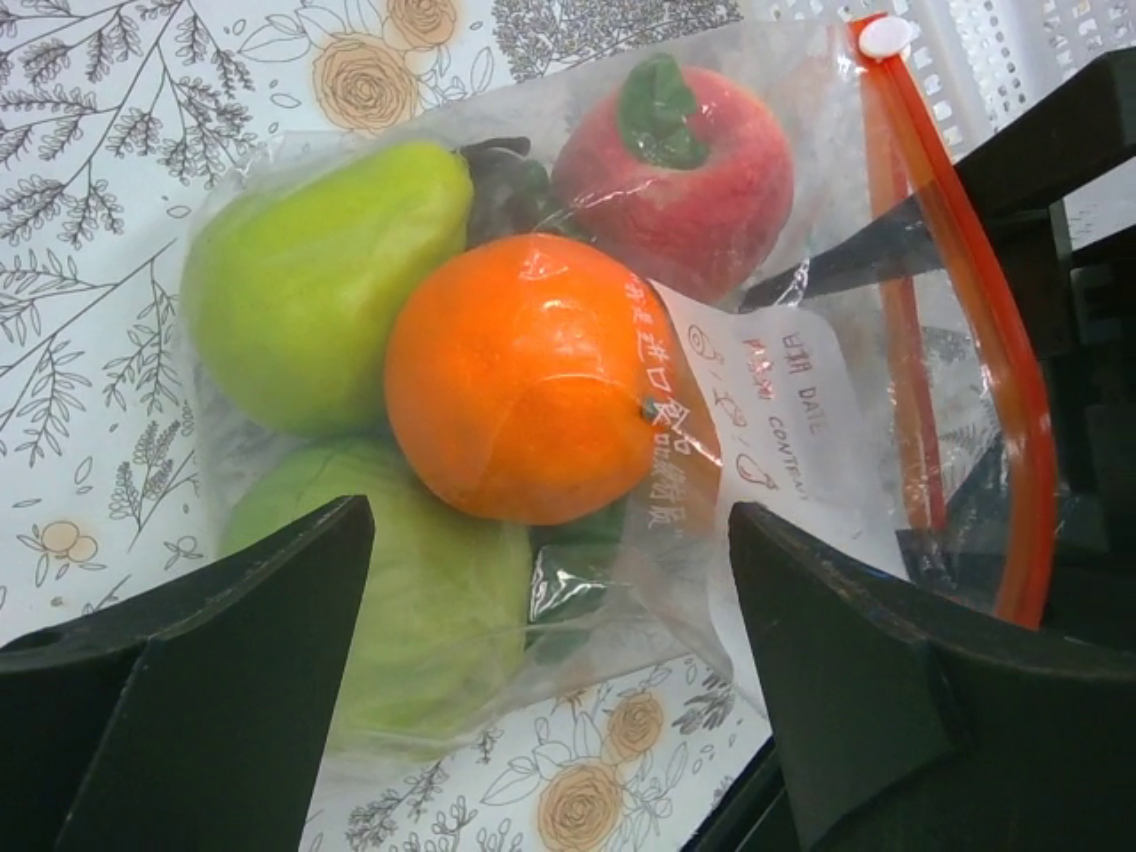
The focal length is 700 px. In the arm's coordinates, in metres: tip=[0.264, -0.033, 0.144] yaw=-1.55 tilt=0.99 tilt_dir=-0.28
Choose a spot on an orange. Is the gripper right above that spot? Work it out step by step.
Orange: at (524, 373)
Spot straight below the gripper: (525, 513)
Gap right in the picture ~ -0.005 m
Gap up in the picture ~ 0.030 m
Picture right, in the arm's axes = (cos(yaw), sin(yaw)) = (cos(-1.55), sin(-1.55)) = (0.021, -1.000)
Picture up, in the arm's axes = (-sin(yaw), cos(yaw)) = (1.000, 0.021)
Move = gap right * picture right + gap up * picture up = -0.005 * (0.021, -1.000) + 0.030 * (1.000, 0.021) = (0.030, 0.006) m
Goal = tip + move = (0.264, -0.033) + (0.030, 0.006) = (0.294, -0.027) m
Length of the move = sqrt(0.030**2 + 0.006**2) = 0.031 m
Lined up (within 0.02 m)? 0.031 >= 0.02, so no
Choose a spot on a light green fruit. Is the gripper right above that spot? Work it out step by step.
Light green fruit: at (311, 286)
Spot straight below the gripper: (525, 513)
Gap right in the picture ~ -0.046 m
Gap up in the picture ~ 0.055 m
Picture right, in the arm's axes = (cos(yaw), sin(yaw)) = (cos(-1.55), sin(-1.55)) = (0.021, -1.000)
Picture up, in the arm's axes = (-sin(yaw), cos(yaw)) = (1.000, 0.021)
Move = gap right * picture right + gap up * picture up = -0.046 * (0.021, -1.000) + 0.055 * (1.000, 0.021) = (0.054, 0.047) m
Goal = tip + move = (0.264, -0.033) + (0.054, 0.047) = (0.318, 0.014) m
Length of the move = sqrt(0.054**2 + 0.047**2) = 0.072 m
Lined up (within 0.02 m)? 0.072 >= 0.02, so no
